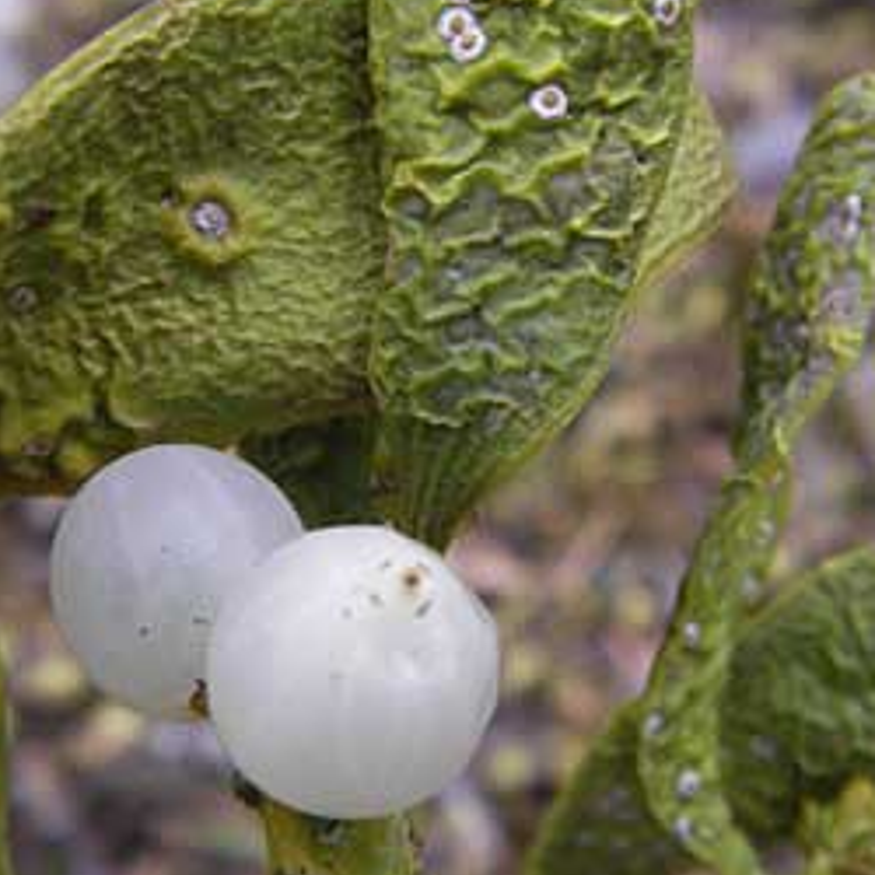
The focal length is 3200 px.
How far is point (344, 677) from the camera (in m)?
0.09
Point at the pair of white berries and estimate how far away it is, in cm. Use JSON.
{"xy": [274, 631], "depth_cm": 9.3}
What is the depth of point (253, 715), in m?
0.09
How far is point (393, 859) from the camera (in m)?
0.10
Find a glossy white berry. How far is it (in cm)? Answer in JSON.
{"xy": [351, 673], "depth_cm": 9.2}
